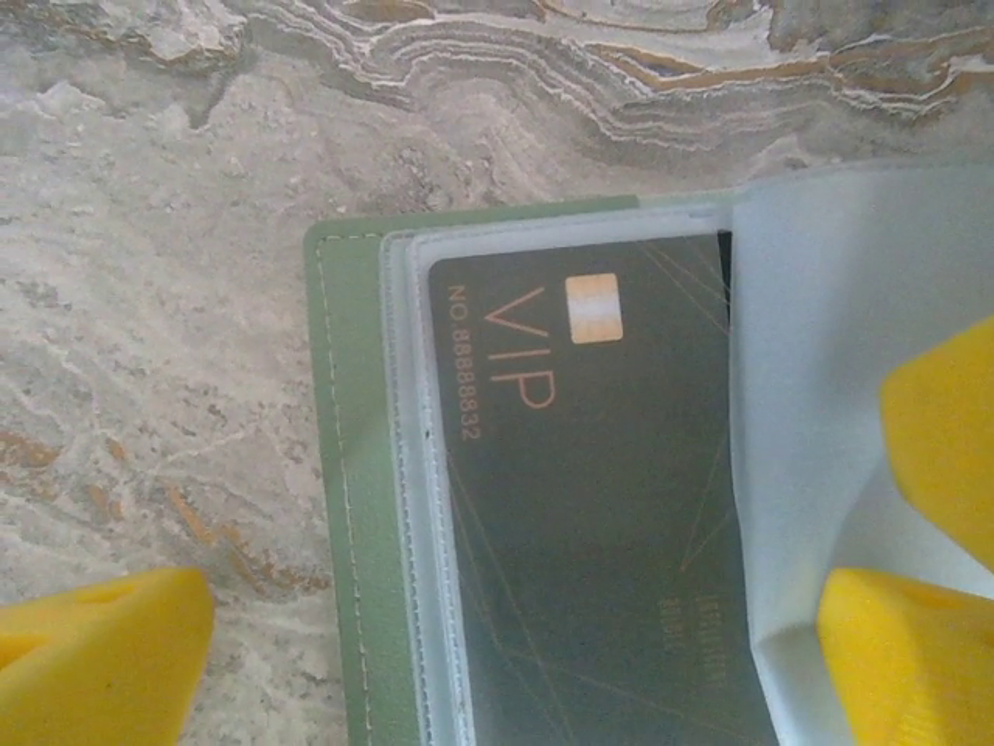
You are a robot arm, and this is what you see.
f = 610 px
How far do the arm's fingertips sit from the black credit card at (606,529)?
The black credit card at (606,529) is 0.7 inches away.
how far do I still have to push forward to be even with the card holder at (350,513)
Roughly 0.5 inches ahead of the tips.
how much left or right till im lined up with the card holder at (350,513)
For the card holder at (350,513): 1.1 inches left.
